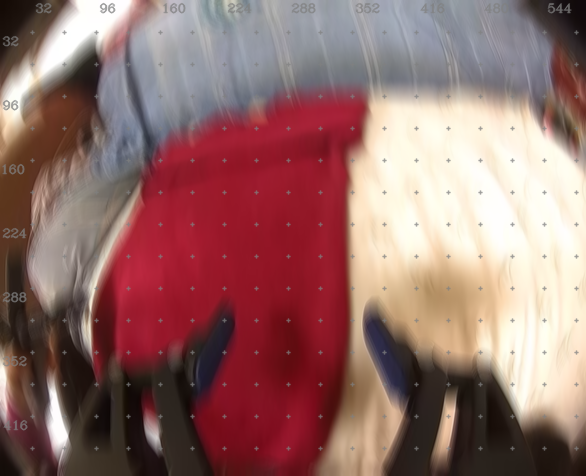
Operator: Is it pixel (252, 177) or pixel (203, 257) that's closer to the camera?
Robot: Pixel (203, 257), it seems.
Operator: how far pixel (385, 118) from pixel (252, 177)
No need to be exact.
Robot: Roughly 200 millimeters in a straight line.
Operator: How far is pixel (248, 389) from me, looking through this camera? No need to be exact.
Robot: That's 131 millimeters.
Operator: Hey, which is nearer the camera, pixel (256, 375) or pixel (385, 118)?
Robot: Going with pixel (256, 375).
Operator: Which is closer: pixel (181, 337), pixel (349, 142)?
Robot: Pixel (181, 337) is closest.
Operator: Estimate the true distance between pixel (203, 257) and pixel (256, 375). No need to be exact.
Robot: roughly 121 millimeters
